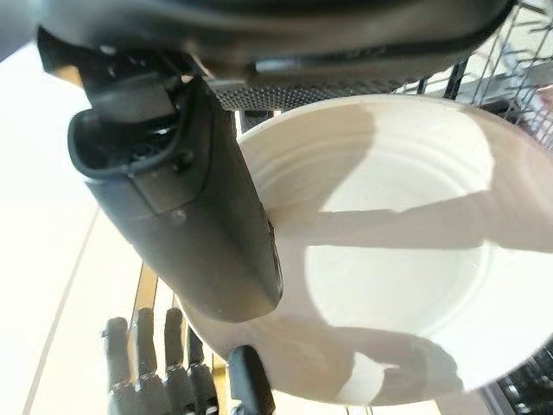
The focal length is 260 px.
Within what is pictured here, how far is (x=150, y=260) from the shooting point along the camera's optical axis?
0.07 metres

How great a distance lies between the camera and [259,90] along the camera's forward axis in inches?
2.70

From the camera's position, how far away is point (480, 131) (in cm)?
10.5

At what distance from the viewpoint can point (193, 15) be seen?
40mm

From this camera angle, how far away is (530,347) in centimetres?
13.7

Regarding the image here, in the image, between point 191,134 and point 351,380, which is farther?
point 351,380

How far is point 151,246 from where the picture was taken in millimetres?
63

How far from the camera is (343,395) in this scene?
0.556 feet

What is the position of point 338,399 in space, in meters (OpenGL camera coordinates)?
(0.040, -0.118, -0.169)

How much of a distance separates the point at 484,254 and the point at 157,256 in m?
0.17

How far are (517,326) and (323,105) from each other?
159 millimetres

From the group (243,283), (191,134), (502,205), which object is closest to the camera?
(191,134)

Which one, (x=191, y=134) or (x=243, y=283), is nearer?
(x=191, y=134)

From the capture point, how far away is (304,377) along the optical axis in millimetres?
172

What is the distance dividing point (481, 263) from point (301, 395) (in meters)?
0.14

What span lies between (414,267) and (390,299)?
0.086 feet

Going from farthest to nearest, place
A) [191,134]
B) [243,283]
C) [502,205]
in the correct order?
[502,205] > [243,283] > [191,134]

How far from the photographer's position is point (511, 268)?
0.14 metres

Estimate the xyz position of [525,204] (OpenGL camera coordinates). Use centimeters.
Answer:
(11.9, 0.5, -12.5)

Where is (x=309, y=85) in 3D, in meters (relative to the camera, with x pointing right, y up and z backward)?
(0.007, 0.028, -0.057)

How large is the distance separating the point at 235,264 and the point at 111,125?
45 millimetres

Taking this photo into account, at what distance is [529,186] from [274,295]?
0.405 feet
